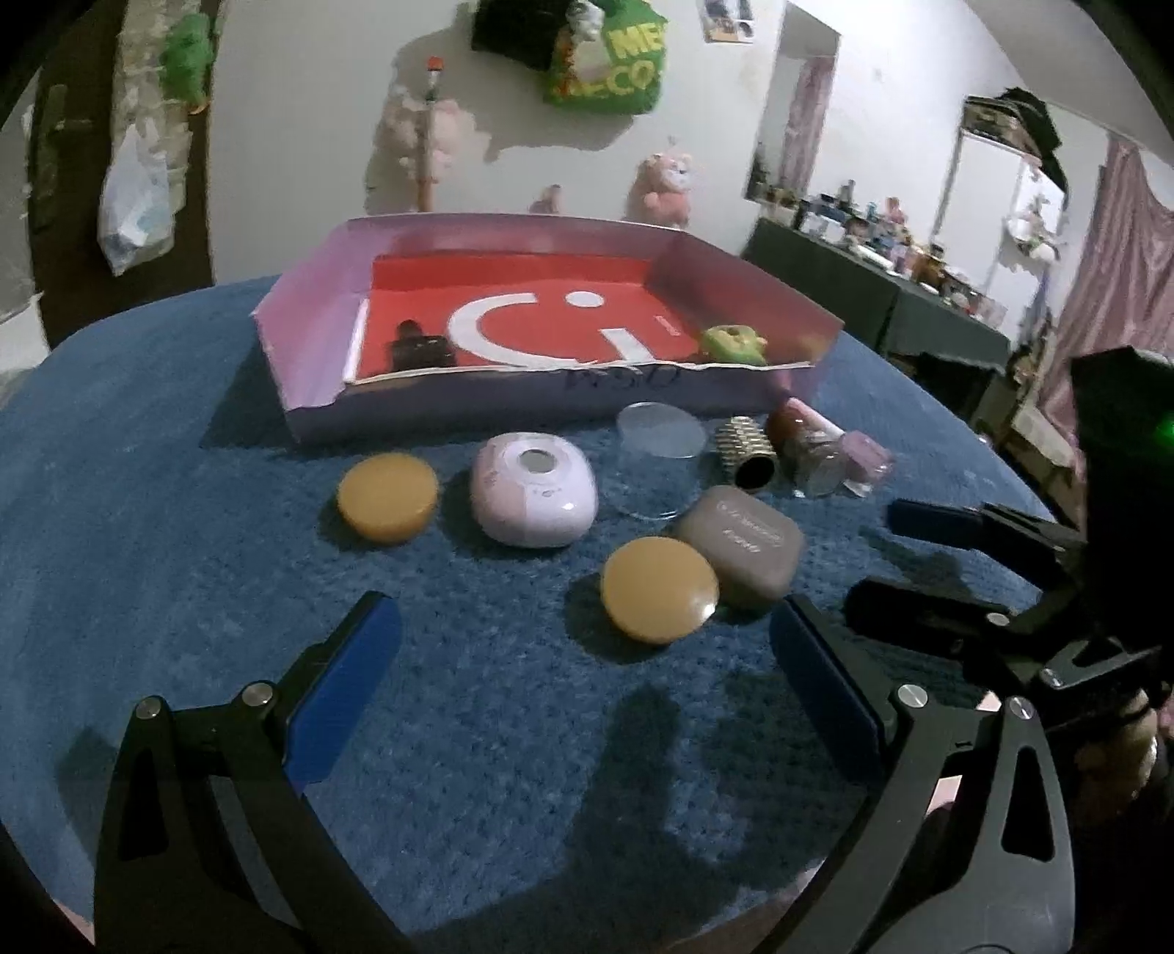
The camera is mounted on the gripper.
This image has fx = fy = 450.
1. After turning the printed photo 180 degrees, which side of the green toy is the tan disc on, left or right?
1: left
2: right
2
2. Would the tan disc be in the half of this photo touching the neighbouring image if the neighbour went on the right?
1: no
2: yes
1
